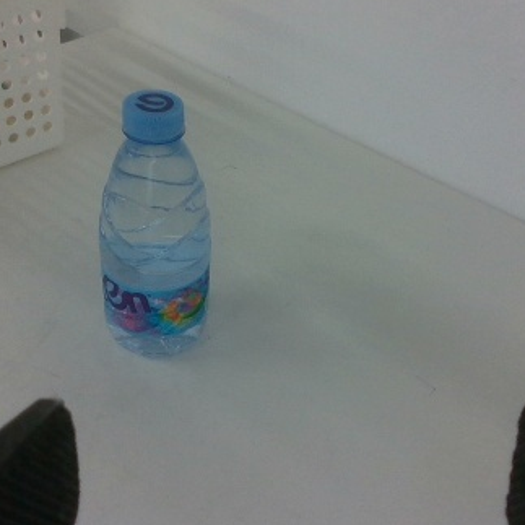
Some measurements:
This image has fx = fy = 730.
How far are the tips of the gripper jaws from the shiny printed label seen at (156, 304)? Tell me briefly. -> Distance is 12.2 in.
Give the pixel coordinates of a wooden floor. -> I can't tell, because I don't see any wooden floor.
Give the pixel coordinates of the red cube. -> I can't find the red cube in this picture.
